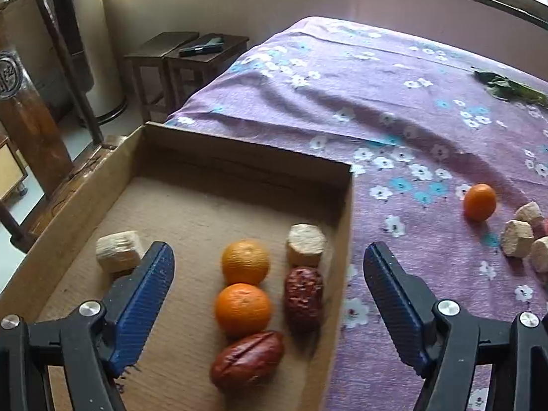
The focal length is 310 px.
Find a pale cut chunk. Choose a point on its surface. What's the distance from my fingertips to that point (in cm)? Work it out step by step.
Where the fingertips would meet: at (269, 243), depth ≈ 13.1 cm
Pale cut chunk: at (304, 240), depth ≈ 21.6 cm
Forward = object depth - fingertip depth = 21.6 - 13.1 = 8.5 cm
Right of the fingertips ≈ 2.6 cm
Down from the fingertips ≈ 2.1 cm
Distance = √(forward² + right² + down²) = √(8.5² + 2.6² + 2.1²) = 9.1 cm
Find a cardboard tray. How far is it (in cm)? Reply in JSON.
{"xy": [191, 190], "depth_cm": 26.8}
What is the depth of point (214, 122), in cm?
35.4
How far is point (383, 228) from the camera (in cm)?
24.7
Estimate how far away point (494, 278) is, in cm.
19.7
